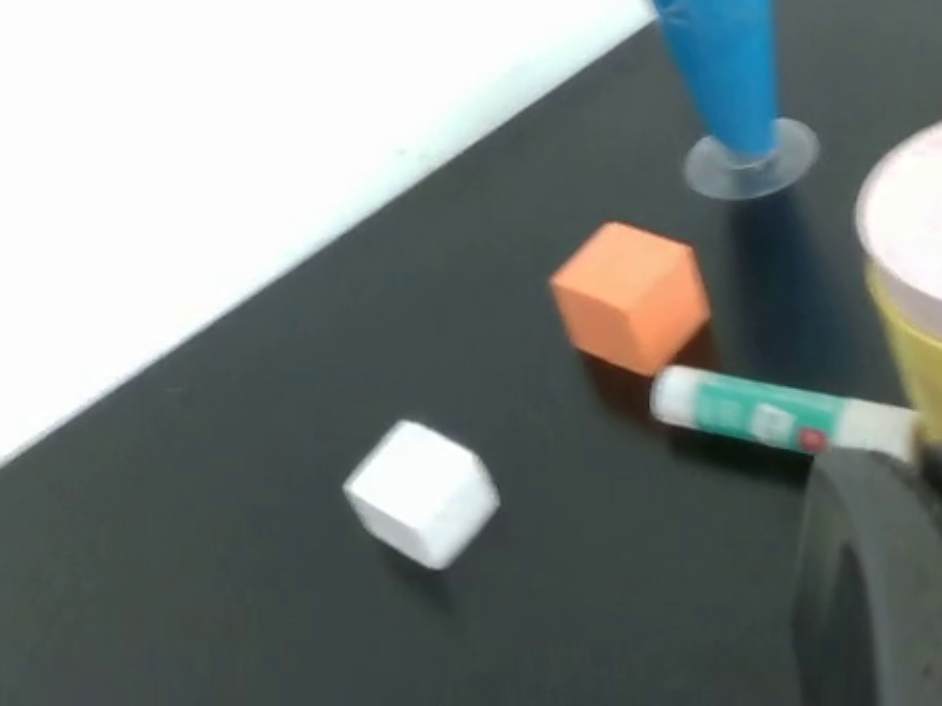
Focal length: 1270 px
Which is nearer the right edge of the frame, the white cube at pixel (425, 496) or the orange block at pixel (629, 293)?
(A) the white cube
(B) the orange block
B
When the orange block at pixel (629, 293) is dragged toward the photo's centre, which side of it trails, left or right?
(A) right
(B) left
A
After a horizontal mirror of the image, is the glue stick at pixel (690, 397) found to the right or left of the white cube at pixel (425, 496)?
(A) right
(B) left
B
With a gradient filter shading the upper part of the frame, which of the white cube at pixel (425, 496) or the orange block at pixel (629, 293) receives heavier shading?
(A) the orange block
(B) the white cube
A
